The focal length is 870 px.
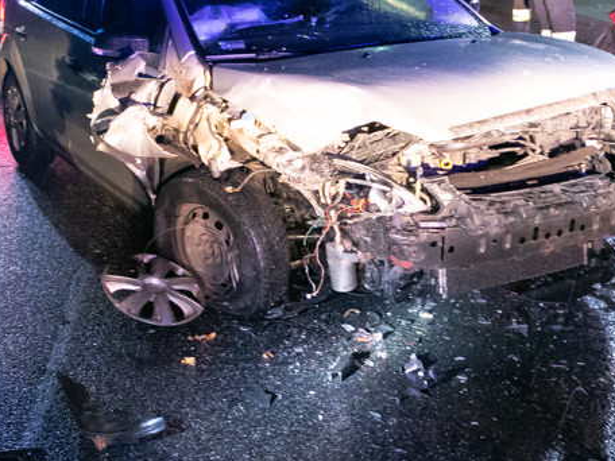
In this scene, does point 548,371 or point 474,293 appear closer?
point 548,371

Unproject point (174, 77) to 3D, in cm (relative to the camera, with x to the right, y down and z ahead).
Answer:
(-59, -68, 384)

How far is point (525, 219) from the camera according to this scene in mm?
3459

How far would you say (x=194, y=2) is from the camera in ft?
13.5

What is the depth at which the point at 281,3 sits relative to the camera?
14.3ft

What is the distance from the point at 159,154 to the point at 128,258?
2.93ft

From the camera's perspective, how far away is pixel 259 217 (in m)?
3.61

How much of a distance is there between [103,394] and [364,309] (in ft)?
4.28

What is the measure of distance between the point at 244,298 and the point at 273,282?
17cm

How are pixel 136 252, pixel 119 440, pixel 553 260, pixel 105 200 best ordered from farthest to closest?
pixel 105 200, pixel 136 252, pixel 553 260, pixel 119 440

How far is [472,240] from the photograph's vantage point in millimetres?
3366

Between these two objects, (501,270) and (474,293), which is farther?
(474,293)

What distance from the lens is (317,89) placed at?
11.4 feet

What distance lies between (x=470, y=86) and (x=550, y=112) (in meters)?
0.35

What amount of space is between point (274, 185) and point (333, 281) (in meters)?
0.51

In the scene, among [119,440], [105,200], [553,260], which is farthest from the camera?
[105,200]

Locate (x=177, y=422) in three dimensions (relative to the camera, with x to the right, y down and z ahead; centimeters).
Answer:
(-48, 71, 319)

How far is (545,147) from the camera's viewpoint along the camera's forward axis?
392 centimetres

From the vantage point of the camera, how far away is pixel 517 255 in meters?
3.50

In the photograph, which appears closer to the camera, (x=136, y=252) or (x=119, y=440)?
(x=119, y=440)

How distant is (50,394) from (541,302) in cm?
224

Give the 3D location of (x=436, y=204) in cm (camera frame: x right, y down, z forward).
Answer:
(48, -10, 338)

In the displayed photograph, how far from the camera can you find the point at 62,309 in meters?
4.03
